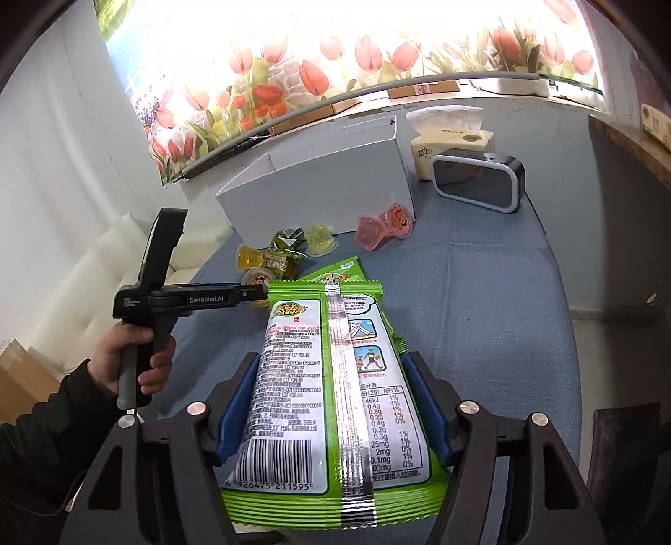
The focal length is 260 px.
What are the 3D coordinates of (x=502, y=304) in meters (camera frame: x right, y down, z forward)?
(0.155, 0.014, 0.196)

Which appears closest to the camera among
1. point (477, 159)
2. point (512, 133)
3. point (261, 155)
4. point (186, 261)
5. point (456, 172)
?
point (477, 159)

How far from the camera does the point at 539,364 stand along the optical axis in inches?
5.70

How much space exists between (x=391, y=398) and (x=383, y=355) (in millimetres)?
24

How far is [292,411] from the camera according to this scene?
0.263 feet

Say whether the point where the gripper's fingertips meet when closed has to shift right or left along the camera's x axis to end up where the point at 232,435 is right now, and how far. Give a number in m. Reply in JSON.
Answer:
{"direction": "left", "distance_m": 0.034}

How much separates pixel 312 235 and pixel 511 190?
275 millimetres

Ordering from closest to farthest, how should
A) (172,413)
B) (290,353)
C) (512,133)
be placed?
(290,353)
(172,413)
(512,133)

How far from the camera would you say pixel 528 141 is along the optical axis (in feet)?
1.24

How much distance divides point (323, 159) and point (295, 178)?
0.05 meters

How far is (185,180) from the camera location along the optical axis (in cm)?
88.6

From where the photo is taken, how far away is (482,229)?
0.890 feet

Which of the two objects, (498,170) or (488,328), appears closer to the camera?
(488,328)

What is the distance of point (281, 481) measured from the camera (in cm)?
5.8

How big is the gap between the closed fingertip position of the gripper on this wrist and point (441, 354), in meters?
0.11

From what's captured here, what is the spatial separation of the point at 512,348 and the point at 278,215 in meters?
0.34

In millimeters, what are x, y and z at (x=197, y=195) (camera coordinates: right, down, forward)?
(-561, -394, 927)

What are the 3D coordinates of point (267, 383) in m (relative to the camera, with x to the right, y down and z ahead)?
(-0.024, 0.036, 0.092)

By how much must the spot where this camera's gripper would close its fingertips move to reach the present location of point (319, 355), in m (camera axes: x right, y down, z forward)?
(-0.006, -0.009, -0.025)

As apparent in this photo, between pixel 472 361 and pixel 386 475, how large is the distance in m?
0.15

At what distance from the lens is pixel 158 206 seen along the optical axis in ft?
3.60

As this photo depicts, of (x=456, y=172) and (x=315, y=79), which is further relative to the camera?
(x=315, y=79)

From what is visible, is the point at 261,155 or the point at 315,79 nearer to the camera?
the point at 315,79

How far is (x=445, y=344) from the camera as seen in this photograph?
19.4 cm

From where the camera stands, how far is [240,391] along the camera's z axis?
86mm

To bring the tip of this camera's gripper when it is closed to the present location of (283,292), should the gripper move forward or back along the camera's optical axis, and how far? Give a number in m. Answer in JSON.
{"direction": "forward", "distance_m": 0.022}

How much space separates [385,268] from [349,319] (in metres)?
0.17
